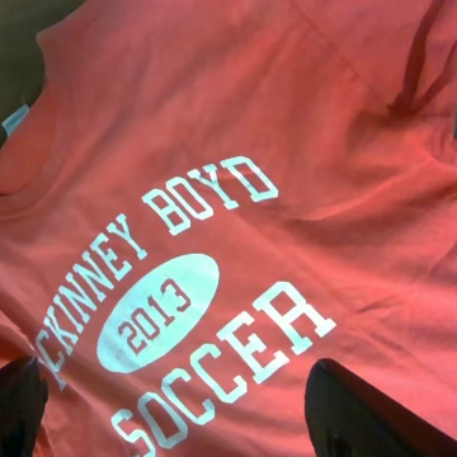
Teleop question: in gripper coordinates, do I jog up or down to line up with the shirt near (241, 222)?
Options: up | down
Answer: down
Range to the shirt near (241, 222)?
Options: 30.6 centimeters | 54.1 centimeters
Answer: 30.6 centimeters
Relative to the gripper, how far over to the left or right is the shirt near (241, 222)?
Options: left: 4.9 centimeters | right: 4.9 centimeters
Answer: right: 4.9 centimeters
